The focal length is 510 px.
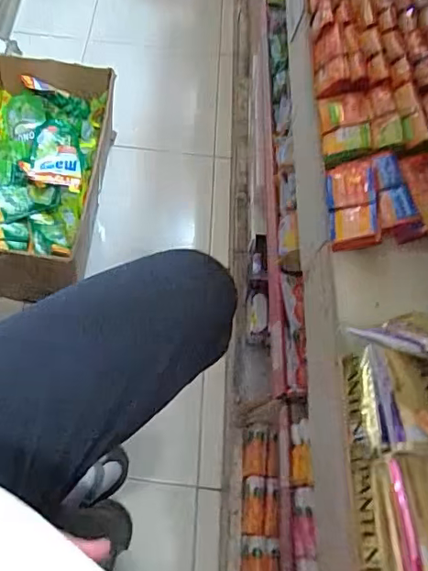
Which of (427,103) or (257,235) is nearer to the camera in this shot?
(427,103)

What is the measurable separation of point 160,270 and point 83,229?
1.728 feet

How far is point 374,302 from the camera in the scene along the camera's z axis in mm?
603

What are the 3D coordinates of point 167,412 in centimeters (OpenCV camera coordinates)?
(-10.6, 26.3, 108.7)

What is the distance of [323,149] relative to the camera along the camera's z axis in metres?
0.665

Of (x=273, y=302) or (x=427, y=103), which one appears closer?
(x=427, y=103)

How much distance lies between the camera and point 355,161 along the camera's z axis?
631 mm

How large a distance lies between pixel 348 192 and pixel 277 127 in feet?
1.161

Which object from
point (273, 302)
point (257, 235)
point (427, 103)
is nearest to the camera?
point (427, 103)

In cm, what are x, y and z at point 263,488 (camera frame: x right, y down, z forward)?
(7.3, 32.6, 87.0)

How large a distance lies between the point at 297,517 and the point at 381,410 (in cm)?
28.8

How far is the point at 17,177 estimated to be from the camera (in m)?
1.024

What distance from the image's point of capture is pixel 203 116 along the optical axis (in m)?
1.916

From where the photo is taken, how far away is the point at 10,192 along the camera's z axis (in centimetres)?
102.3

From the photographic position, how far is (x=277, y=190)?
893mm

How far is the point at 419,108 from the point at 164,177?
78.6 cm

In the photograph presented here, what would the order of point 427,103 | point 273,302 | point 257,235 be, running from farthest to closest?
point 257,235 > point 273,302 > point 427,103

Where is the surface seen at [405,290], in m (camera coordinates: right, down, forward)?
(0.212, 0.002, 0.615)

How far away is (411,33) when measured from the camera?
0.709 meters

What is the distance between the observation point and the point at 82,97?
1155 mm

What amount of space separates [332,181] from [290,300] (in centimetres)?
21.7

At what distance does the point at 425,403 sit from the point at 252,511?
497 millimetres
